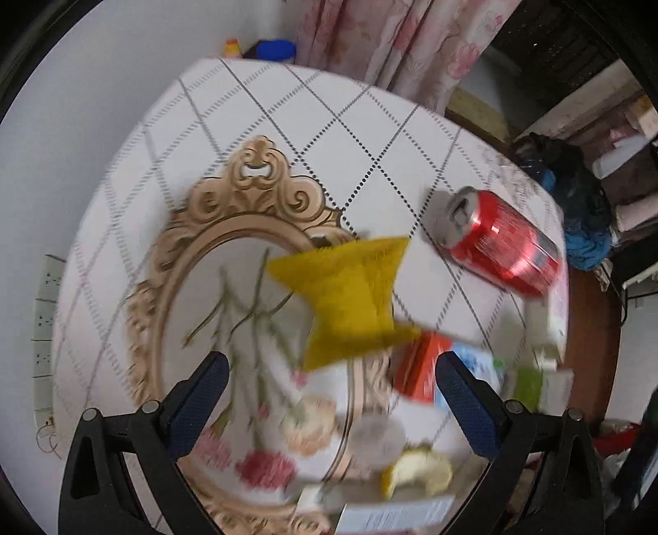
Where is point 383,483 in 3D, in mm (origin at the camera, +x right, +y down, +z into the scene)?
(37, 144, 132)

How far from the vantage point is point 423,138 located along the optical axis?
176 mm

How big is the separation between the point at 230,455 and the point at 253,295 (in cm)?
10.4

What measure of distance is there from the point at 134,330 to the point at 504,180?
0.326m

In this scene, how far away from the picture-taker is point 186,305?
12.9cm

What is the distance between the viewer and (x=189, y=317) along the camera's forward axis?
0.129 meters

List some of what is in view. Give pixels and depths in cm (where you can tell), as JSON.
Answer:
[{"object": "yellow wrapper", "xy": [350, 296], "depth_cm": 14.7}, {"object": "red can", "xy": [500, 247]}]

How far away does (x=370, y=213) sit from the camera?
157 millimetres

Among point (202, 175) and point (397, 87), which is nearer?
point (202, 175)

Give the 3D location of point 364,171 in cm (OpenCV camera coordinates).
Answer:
(2.2, -7.4, 16.1)

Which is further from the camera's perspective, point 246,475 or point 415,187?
point 415,187

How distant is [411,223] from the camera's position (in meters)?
0.161

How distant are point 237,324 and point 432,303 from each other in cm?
12.1

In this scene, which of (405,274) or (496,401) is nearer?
(496,401)

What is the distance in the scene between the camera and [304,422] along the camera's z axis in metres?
0.132

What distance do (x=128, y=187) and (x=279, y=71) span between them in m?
0.157

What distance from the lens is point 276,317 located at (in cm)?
13.8

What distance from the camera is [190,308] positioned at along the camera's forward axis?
0.425ft
